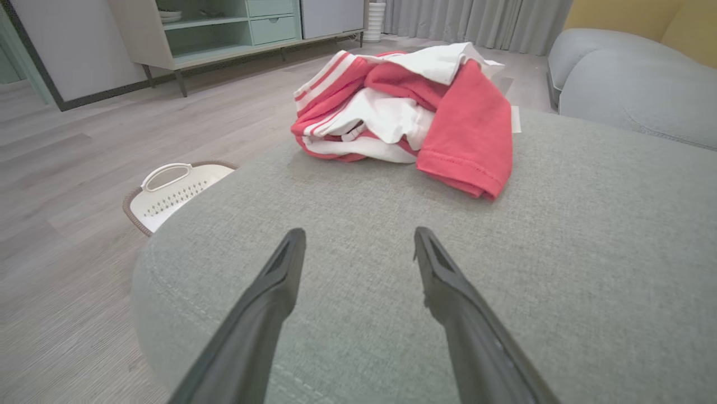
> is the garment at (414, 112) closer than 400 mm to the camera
yes
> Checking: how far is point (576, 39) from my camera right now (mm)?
~1568 mm
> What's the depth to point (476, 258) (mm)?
~173 mm
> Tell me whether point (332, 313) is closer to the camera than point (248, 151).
yes
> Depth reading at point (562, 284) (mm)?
~158 mm
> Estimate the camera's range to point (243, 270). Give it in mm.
~171 mm
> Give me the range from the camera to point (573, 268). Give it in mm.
~165 mm
